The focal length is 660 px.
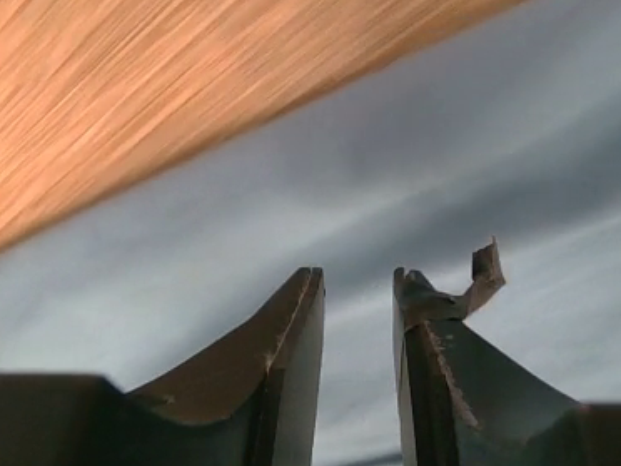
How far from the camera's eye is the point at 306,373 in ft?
0.361

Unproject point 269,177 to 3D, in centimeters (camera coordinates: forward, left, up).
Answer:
(18.5, 1.1, 1.6)

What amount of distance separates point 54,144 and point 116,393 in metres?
0.179

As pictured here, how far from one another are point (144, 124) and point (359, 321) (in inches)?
3.48

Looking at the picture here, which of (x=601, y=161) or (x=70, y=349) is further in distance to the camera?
(x=70, y=349)

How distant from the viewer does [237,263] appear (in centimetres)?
21.0

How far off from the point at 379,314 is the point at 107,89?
0.339ft

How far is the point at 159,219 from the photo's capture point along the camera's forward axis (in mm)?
208

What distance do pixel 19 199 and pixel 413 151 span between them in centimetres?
13.6

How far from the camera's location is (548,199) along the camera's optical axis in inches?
6.38

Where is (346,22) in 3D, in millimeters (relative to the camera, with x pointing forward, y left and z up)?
(151, -8, 49)

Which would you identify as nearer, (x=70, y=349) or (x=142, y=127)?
(x=142, y=127)

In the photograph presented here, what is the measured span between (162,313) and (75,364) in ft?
0.207

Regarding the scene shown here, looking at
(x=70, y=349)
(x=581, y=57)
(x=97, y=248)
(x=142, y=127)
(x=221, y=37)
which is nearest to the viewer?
(x=581, y=57)

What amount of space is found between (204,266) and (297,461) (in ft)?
0.393

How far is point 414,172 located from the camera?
170mm

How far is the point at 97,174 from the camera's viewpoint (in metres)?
0.206

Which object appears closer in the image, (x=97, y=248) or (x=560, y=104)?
(x=560, y=104)

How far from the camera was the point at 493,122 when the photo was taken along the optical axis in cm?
15.5

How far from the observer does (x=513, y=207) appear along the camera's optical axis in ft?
0.547

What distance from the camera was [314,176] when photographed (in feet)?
0.590

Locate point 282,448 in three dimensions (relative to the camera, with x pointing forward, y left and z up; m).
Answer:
(0.083, 0.003, -0.027)

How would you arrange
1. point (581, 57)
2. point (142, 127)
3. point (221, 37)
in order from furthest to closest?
point (142, 127) → point (221, 37) → point (581, 57)
